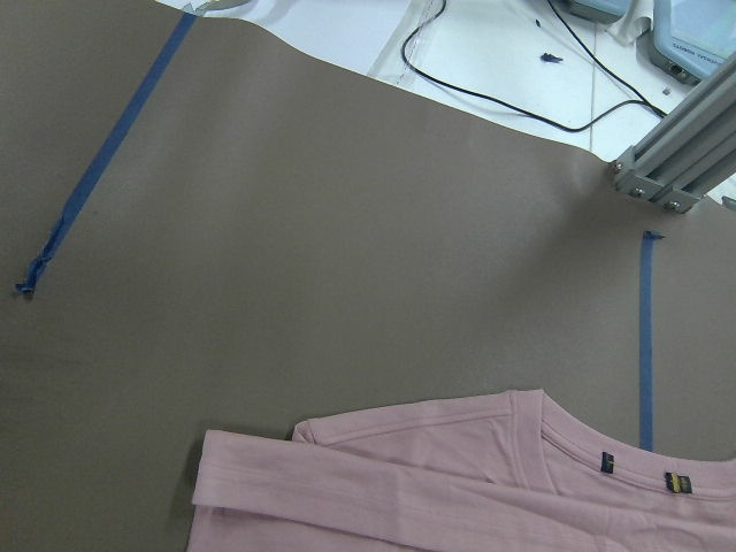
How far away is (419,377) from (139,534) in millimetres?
175

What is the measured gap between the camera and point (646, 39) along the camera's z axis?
0.725 m

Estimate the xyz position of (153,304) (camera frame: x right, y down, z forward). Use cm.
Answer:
(-12.7, 1.5, 31.7)

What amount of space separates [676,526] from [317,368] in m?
0.246

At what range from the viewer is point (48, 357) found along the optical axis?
0.955 feet

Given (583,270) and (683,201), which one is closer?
(583,270)

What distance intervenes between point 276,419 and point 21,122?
0.834 feet

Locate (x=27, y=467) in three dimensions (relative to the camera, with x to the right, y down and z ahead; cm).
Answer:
(-17.1, 9.5, 26.7)

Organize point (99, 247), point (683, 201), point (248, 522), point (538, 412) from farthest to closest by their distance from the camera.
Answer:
point (683, 201) > point (538, 412) > point (99, 247) > point (248, 522)

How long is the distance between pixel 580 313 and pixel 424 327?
12.0cm

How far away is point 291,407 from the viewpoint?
0.311 meters

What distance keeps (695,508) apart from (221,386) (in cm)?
30.9

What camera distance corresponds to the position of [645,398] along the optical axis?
1.209ft

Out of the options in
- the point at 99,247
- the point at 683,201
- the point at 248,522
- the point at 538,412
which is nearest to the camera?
the point at 248,522

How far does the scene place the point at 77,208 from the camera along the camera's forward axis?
1.084 ft

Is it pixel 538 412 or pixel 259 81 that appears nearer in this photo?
pixel 538 412

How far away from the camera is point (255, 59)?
0.414 metres

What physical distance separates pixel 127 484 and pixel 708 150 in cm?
43.1

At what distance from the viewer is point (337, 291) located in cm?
34.8

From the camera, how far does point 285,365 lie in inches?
12.61

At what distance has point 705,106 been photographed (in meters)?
0.355

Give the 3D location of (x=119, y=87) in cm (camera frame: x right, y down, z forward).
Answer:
(-17.5, -13.4, 37.5)

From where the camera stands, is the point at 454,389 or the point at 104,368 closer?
the point at 104,368
